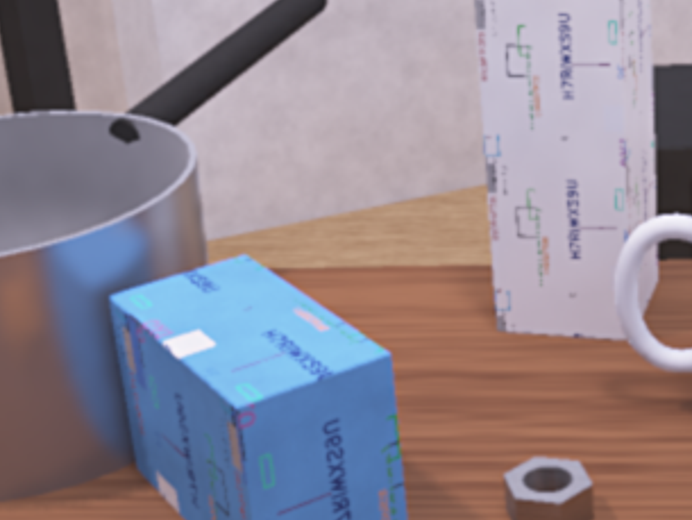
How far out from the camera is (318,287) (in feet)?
2.900

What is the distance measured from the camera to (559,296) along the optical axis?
2.592 ft

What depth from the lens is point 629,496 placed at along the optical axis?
0.659 metres

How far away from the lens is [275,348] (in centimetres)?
62.4

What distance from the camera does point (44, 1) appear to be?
2250 millimetres

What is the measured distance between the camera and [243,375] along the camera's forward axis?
0.605m

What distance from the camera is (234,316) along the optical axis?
65.4cm

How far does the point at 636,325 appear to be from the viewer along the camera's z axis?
701 mm
